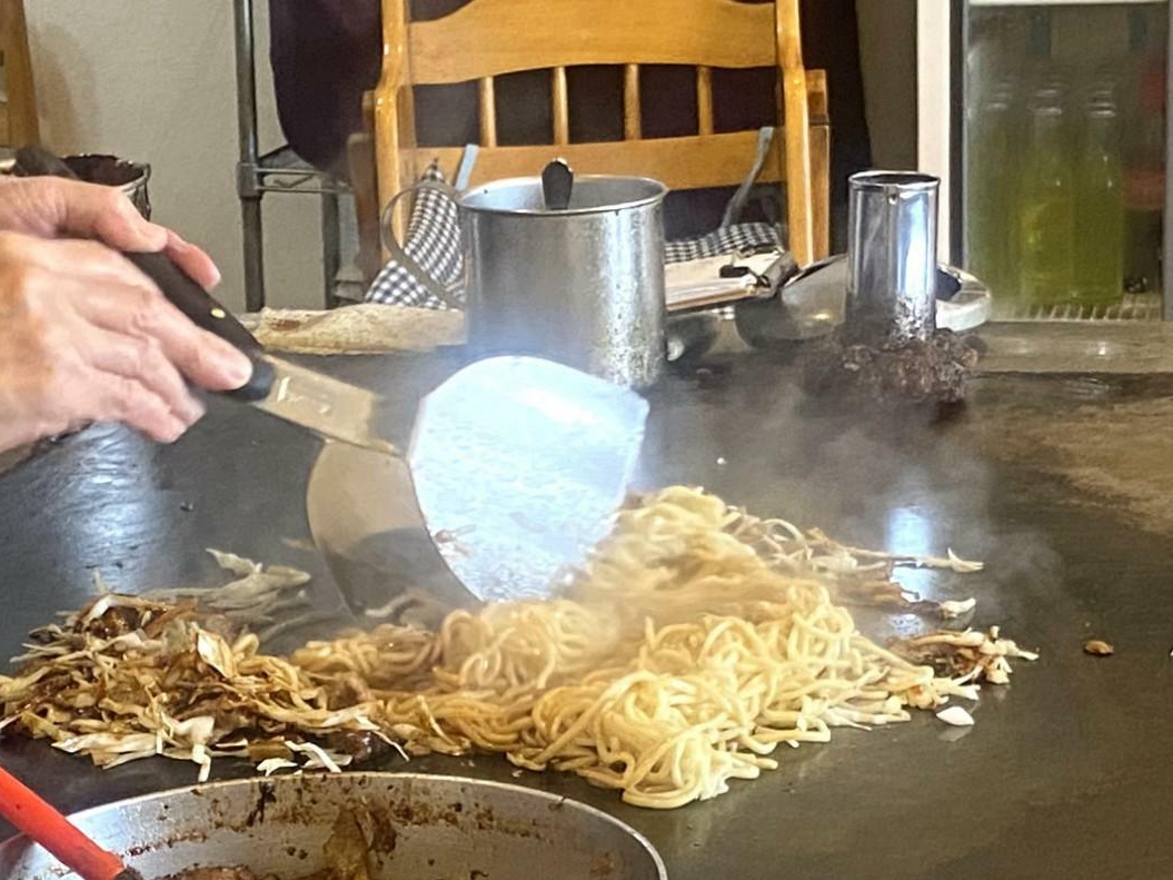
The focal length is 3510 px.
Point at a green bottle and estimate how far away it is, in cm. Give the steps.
Position in the image: (1045, 206)
Opposite edges: (1042, 310), (1050, 85)
Span in pixels = sqrt((1050 - 1042)^2 + (310 - 85)^2) = 225 px
Actual span ≈ 19.2 cm
Distance = focal length * actual span / span in pixels = 3510 * 19.2 / 225 = 299.5 cm
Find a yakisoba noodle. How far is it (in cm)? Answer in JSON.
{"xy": [525, 675], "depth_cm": 157.6}
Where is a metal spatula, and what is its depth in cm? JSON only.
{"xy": [456, 445], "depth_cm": 160.7}
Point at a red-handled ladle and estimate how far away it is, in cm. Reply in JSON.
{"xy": [87, 851], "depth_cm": 120.6}
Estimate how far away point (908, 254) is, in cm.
198.9
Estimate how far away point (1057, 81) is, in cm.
294.2
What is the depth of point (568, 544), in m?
1.673
